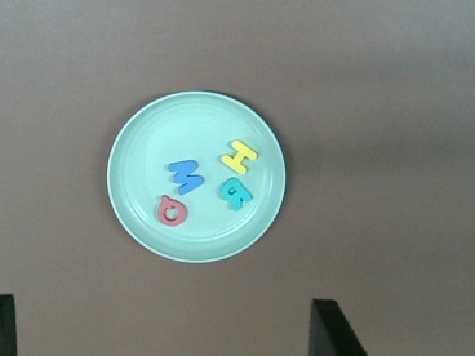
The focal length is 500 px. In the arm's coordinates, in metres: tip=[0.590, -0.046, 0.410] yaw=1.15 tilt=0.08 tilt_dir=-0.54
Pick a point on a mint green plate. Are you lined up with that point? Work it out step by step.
Mint green plate: pixel (183, 127)
Going straight down, the gripper lands at: (189, 130)
Gap right in the picture ≈ -0.006 m
Gap up in the picture ≈ 0.004 m
Picture right, in the arm's axes = (cos(yaw), sin(yaw)) = (cos(1.15), sin(1.15)) = (0.408, 0.913)
Picture up, in the arm's axes = (-sin(yaw), cos(yaw)) = (-0.913, 0.408)
Move = gap right × picture right + gap up × picture up = -0.006 × (0.408, 0.913) + 0.004 × (-0.913, 0.408) = (-0.006, -0.004) m
Target = tip + move = (0.590, -0.046) + (-0.006, -0.004) = (0.584, -0.050) m
Length of the move = √((-0.006)² + (-0.004)²) = 0.007 m
Lined up (within 0.02 m)? 0.007 < 0.02, so yes
